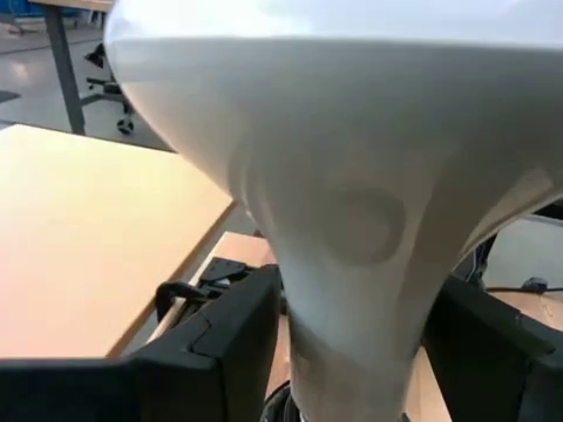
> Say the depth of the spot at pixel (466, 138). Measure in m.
0.050 m
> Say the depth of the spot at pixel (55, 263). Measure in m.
0.611 m
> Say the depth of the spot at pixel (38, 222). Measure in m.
0.699 m
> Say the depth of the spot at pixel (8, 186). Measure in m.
0.790 m
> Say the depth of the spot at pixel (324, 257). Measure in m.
0.071 m
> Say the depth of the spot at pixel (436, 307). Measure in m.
0.084 m
